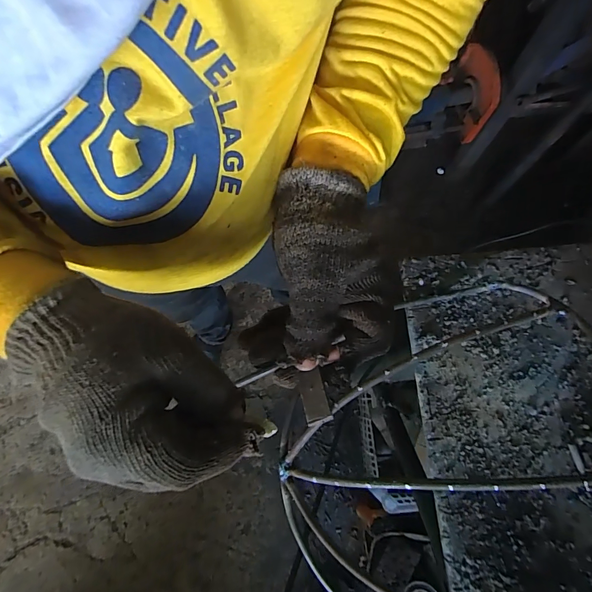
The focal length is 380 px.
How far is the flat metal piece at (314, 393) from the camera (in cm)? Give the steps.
Endpoints: (306, 372), (319, 421)
Physical span ≈ 3.2 cm
Apparent span = √((319 - 306)² + (421 - 372)²) = 51 px
Distance from the camera = focal length × physical span / apparent span = 380 × 3.2 / 51 = 23.8 cm
